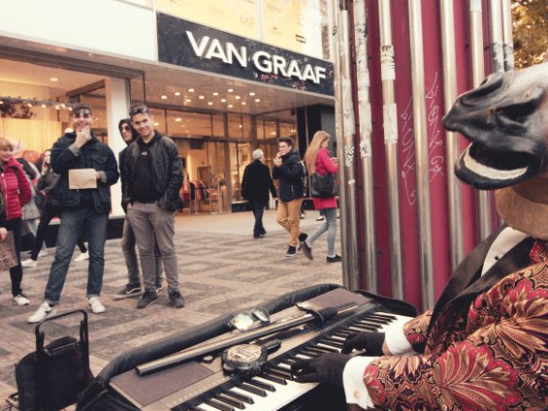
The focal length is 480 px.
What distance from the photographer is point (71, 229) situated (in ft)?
16.5

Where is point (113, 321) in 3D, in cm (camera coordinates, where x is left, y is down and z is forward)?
(158, 114, 488)

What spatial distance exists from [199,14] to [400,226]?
37.0 feet

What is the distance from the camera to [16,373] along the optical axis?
2.67 meters

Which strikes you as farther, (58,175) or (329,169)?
(329,169)

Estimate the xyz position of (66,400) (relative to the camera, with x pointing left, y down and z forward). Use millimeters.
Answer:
(1153, 1086, 2771)

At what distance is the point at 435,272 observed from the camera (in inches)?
131

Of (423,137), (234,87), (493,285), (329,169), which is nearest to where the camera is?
(493,285)

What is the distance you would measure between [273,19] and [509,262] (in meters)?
15.3

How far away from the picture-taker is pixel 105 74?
1155 centimetres

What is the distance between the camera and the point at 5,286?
22.6 ft

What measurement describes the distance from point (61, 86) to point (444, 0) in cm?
1043

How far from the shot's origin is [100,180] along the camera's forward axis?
5153mm

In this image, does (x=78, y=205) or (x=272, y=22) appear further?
(x=272, y=22)

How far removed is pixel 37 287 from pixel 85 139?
2746 mm

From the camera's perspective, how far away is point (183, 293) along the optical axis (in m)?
5.99

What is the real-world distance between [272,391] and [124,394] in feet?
1.30

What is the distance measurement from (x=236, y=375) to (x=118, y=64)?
440 inches

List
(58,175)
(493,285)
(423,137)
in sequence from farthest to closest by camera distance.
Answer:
1. (58,175)
2. (423,137)
3. (493,285)

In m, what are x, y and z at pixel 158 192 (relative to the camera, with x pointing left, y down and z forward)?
(1.23, -0.15, 5.22)

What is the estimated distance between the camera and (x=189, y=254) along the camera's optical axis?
910 centimetres

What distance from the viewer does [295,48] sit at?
1593cm

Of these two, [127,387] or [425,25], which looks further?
[425,25]
